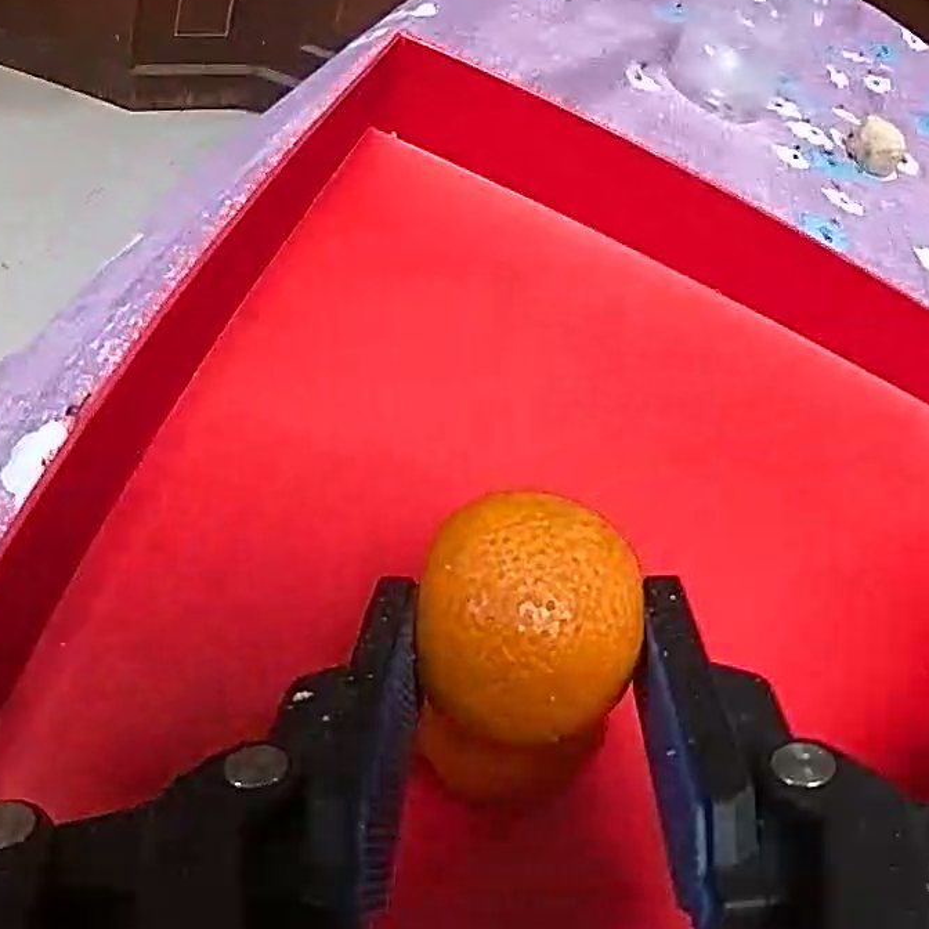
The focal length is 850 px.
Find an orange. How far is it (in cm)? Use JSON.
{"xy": [530, 593], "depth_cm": 9.9}
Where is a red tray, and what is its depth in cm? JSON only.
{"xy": [467, 293], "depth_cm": 21.9}
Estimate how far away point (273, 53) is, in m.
1.450
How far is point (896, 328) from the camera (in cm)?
26.1
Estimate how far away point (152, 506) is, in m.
0.147
